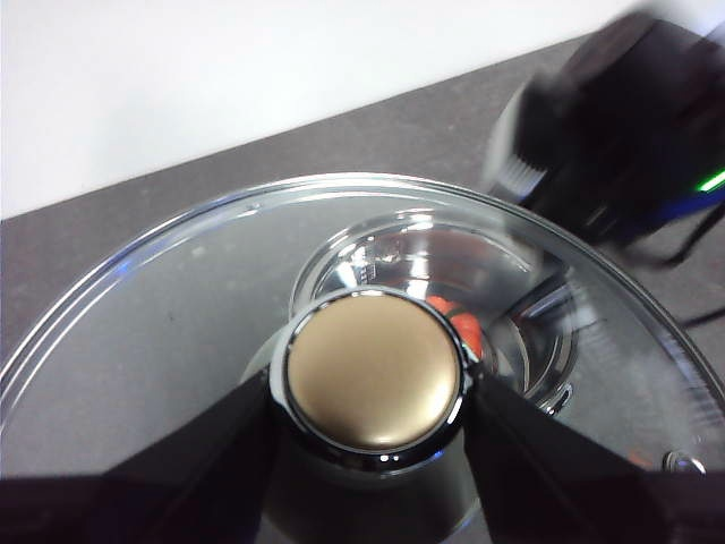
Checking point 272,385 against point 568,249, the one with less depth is point 272,385.
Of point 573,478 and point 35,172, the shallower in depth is point 573,478.
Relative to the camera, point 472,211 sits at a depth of 20.9 cm.
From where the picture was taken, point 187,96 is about 75.1 cm away.
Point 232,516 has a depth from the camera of 9.4 cm.
